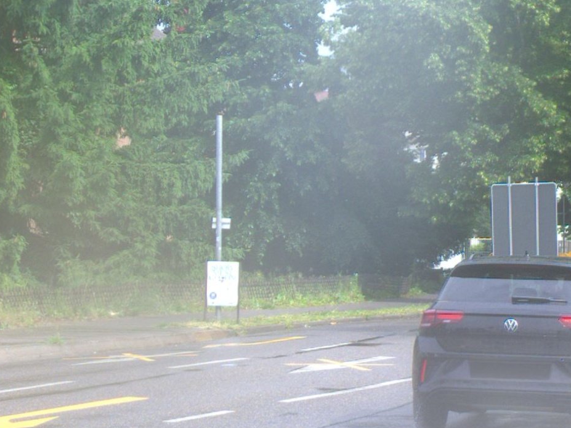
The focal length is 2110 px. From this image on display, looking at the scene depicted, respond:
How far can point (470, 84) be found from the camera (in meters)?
56.0

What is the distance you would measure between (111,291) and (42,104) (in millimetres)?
5786

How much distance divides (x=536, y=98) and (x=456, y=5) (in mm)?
4140

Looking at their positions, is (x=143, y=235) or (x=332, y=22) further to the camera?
(x=332, y=22)

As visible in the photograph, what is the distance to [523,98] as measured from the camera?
58.9 metres

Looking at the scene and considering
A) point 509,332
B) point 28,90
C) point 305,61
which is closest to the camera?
point 509,332

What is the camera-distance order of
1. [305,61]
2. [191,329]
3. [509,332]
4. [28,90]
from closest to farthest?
[509,332] < [191,329] < [28,90] < [305,61]

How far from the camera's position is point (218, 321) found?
4033 cm

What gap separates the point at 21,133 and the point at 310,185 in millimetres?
25081

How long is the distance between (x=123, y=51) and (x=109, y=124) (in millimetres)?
1679

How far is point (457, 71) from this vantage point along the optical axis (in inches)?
2203

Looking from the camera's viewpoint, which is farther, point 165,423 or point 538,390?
point 165,423

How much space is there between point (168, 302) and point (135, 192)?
6.50 metres

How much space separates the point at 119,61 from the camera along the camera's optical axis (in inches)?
1891

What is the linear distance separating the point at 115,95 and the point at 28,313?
1065 cm

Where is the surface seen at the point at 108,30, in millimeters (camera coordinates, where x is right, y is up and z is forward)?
(-4079, 4212, 48715)

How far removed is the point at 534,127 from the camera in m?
70.2

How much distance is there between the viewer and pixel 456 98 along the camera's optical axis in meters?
59.1

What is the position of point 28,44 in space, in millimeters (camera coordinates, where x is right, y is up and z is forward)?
(-6091, 3992, 49966)

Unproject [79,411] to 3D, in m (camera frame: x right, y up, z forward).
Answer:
(-1.95, -1.86, 19.93)

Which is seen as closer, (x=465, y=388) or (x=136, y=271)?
(x=465, y=388)

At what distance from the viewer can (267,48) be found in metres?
70.2

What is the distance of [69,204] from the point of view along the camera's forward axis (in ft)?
156
